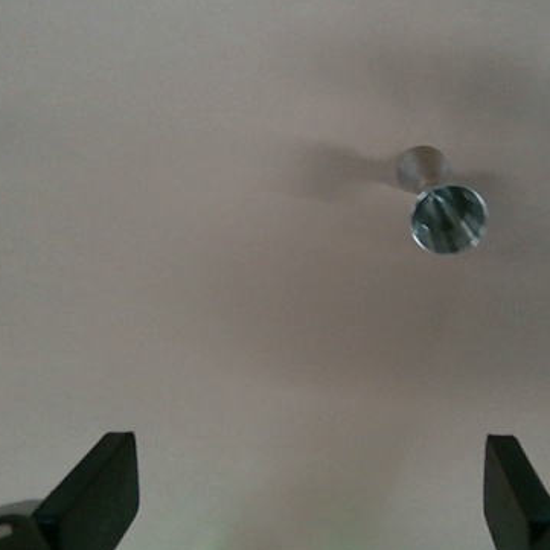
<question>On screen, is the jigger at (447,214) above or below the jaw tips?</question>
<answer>In the picture, the jigger at (447,214) is above the jaw tips.</answer>
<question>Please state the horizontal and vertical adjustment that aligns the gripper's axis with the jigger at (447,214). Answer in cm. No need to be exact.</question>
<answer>Move the gripper 7 centimetres right and 6 centimetres up.</answer>
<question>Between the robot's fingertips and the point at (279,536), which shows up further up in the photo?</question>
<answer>The robot's fingertips are further up in the photo.</answer>
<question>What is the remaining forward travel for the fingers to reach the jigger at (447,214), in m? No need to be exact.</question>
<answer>The jigger at (447,214) is 0.21 metres ahead.</answer>
